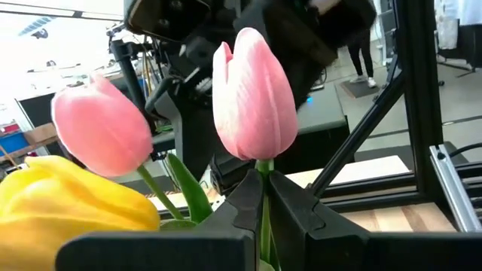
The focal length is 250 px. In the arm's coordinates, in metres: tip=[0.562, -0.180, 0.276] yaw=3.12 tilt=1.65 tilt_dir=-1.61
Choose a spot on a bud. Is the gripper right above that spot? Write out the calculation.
Bud: at (254, 105)
Where the gripper would land: (265, 180)
Offset right in the picture ≈ 0.003 m
Offset up in the picture ≈ -0.012 m (as if seen from straight overhead; perspective puts the point's pixel above the landing spot)
Picture right, in the arm's axes = (cos(yaw), sin(yaw)) = (cos(3.12), sin(3.12)) = (-1.000, 0.022)
Picture up, in the arm's axes = (-sin(yaw), cos(yaw)) = (-0.022, -1.000)
Move = offset right · picture right + offset up · picture up = 0.003 · (-1.000, 0.022) + (-0.012) · (-0.022, -1.000) = (-0.003, 0.012) m
New position = tip + move = (0.562, -0.180) + (-0.003, 0.012) = (0.559, -0.168) m
Length of the move = √((-0.003)² + 0.012²) = 0.012 m
Lined up (within 0.02 m)? 0.012 < 0.02, so yes
